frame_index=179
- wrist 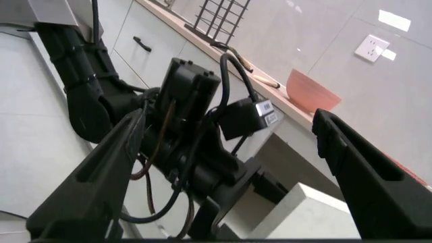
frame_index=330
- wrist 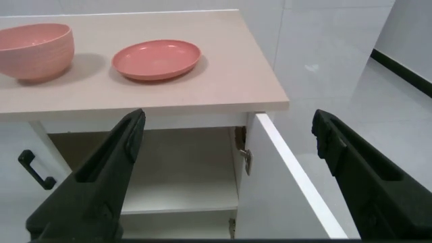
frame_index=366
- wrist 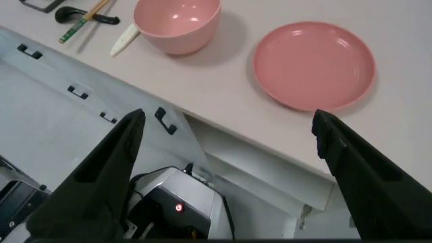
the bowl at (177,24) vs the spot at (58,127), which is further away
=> spot at (58,127)
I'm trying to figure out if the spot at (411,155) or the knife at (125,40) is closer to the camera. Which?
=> spot at (411,155)
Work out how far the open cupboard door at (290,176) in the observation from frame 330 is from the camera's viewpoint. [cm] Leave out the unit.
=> 26.0
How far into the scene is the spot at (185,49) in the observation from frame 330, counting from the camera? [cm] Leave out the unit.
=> 46.7
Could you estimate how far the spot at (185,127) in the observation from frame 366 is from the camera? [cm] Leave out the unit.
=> 51.5
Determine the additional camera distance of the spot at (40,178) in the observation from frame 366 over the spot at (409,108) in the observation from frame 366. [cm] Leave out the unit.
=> 94.7
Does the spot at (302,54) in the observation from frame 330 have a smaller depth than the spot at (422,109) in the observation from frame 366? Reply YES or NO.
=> NO
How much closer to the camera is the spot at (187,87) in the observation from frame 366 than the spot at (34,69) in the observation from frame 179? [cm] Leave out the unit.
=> 105.2
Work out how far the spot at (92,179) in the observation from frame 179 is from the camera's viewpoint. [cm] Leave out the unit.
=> 8.0
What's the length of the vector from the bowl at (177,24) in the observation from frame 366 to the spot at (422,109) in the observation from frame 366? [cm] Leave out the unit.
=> 40.4
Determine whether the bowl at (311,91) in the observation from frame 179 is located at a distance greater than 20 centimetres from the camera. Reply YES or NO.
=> YES
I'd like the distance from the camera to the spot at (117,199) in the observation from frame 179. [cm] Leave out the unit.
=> 8.9
